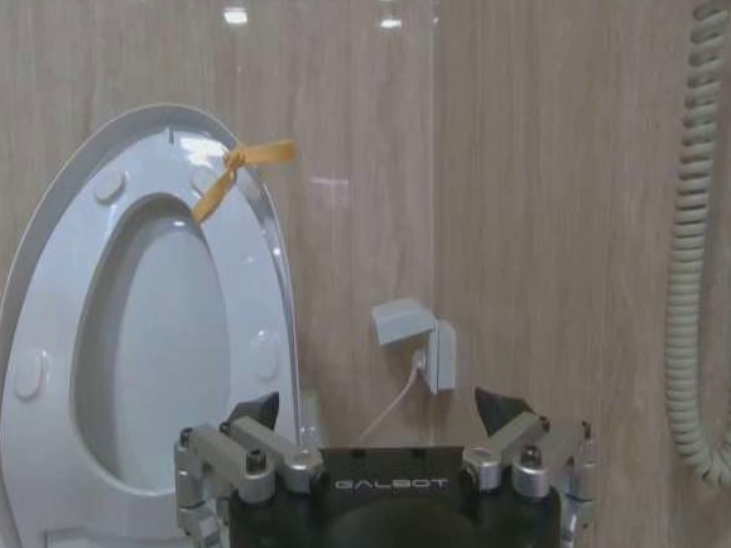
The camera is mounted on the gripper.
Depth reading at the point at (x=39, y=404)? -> ~50.8 centimetres
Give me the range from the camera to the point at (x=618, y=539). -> ~36.2 centimetres
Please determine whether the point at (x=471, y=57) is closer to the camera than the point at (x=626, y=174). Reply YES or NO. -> NO
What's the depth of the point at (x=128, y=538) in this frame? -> ~51.1 centimetres
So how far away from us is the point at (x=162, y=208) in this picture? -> ~58.9 centimetres
